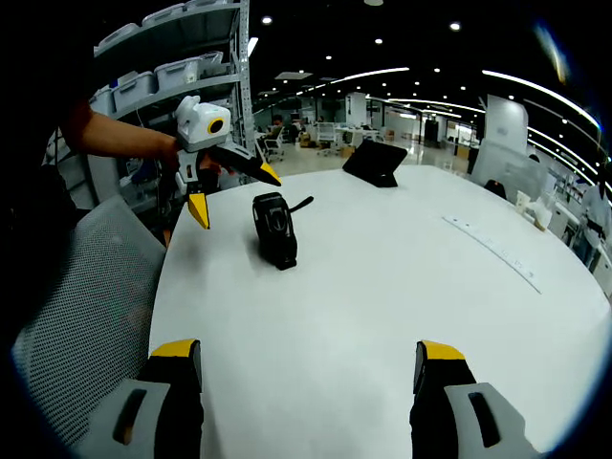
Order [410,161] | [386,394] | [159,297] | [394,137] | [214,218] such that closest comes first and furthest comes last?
[386,394] < [159,297] < [214,218] < [410,161] < [394,137]

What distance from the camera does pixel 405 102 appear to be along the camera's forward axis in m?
4.38

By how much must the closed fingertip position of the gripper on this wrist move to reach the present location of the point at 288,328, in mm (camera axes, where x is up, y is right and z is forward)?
(-28, -26, 74)

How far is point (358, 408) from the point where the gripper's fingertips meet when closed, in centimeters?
8.6

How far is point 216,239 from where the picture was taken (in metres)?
0.35

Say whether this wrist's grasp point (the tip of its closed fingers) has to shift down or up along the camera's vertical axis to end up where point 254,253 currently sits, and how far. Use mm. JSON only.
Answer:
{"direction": "up", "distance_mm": 46}

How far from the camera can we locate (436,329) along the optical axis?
7.11 inches

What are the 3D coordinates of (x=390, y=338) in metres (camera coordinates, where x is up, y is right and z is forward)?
(-0.098, 0.085, 0.182)

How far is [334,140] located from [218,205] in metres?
4.64

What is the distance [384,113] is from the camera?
15.050ft

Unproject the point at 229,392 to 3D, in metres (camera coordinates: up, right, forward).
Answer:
(-0.136, -0.073, 0.137)

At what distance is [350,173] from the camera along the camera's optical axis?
657 millimetres

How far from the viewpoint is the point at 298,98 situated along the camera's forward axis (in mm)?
4804

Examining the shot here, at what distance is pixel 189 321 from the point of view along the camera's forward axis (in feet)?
0.66

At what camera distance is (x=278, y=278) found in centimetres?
26.3

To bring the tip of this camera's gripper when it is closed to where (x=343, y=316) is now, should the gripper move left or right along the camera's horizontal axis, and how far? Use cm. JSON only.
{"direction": "right", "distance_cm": 3.4}

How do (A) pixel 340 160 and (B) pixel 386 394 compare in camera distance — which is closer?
(B) pixel 386 394

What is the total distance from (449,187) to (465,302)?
0.55 metres

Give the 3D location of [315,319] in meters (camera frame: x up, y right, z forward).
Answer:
(-0.083, 0.007, 0.209)

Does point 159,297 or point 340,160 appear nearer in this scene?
point 159,297

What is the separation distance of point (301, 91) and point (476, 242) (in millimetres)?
6286

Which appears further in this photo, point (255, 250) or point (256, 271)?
point (255, 250)

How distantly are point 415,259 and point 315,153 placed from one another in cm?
457.8

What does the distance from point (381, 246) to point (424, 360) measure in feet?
0.81

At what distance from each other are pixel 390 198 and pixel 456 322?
36.0cm

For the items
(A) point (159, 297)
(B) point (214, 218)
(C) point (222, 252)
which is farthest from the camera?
(B) point (214, 218)

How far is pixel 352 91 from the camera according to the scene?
453.0 centimetres
